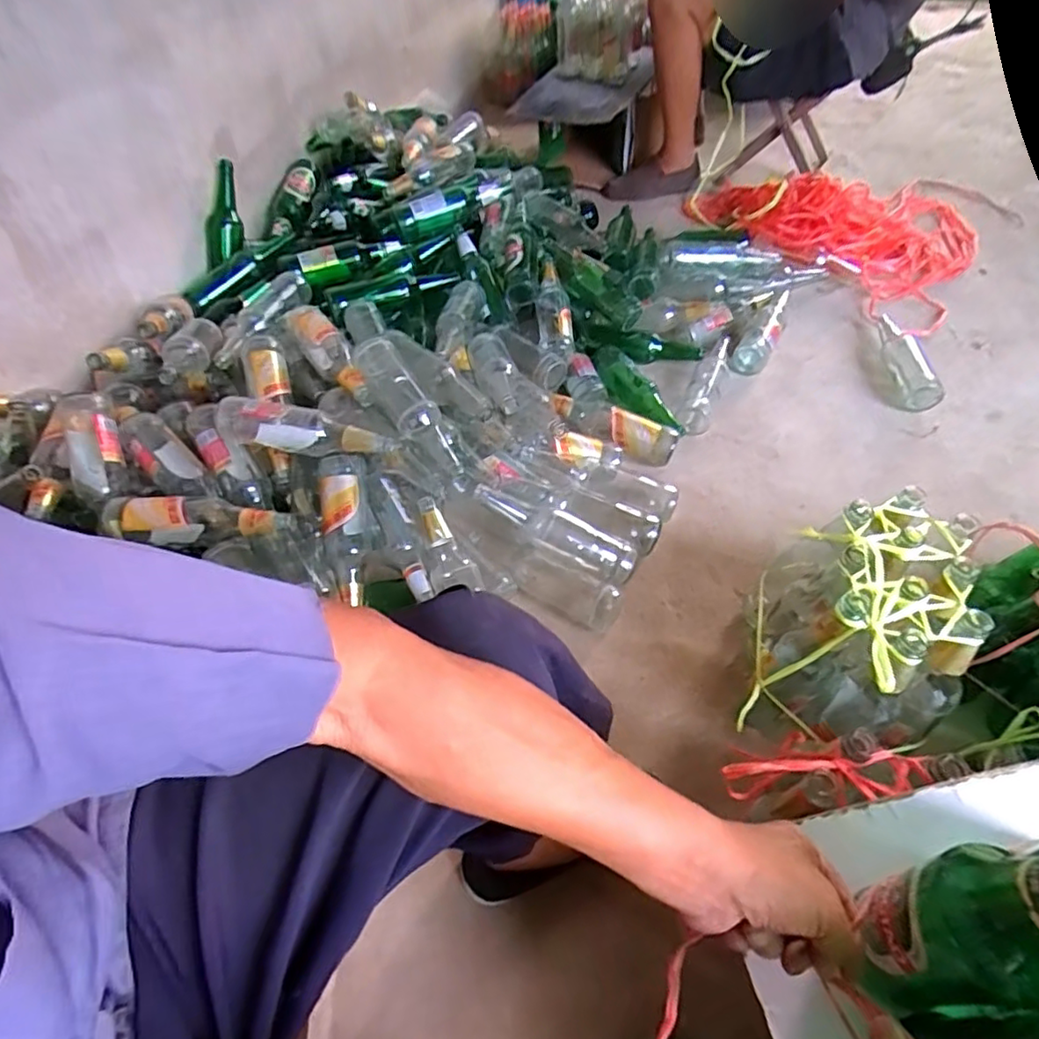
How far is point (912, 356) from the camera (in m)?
1.165
